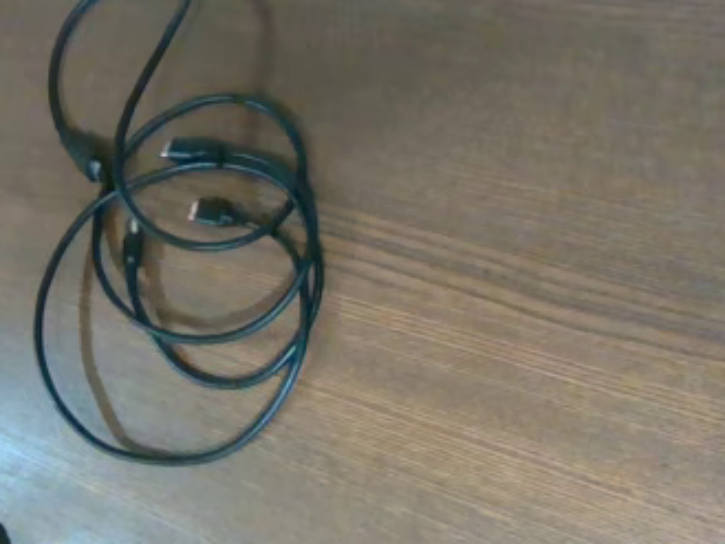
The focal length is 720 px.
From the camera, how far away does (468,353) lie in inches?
15.04

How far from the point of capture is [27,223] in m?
0.502

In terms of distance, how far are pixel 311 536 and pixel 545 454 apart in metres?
0.134

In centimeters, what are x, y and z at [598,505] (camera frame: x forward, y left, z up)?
(34.3, -11.5, -11.4)

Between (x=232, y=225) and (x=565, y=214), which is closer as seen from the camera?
(x=565, y=214)

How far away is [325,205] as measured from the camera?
16.98 inches

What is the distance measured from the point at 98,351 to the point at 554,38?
33.7 cm

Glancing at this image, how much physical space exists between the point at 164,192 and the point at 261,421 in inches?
6.60

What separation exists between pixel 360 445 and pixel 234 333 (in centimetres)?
10.3

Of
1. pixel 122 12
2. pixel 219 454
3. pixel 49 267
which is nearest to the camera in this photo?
pixel 219 454

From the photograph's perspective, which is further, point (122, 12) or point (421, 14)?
point (122, 12)

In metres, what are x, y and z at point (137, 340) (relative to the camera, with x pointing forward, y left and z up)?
(0.450, 0.141, -0.043)

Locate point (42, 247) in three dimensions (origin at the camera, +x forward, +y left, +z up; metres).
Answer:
(0.493, 0.219, 0.016)

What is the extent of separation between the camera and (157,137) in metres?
0.485

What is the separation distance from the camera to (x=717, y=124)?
370 mm

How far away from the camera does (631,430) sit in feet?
1.138

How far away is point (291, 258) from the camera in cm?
42.8

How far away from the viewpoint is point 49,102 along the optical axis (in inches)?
20.50

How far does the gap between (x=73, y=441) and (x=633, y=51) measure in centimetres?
40.5

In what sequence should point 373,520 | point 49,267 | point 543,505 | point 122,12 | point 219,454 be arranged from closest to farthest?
point 543,505, point 373,520, point 219,454, point 49,267, point 122,12

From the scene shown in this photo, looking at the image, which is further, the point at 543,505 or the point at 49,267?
the point at 49,267

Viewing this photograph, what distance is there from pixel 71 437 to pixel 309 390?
6.46 inches

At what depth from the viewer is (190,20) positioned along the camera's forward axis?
501mm
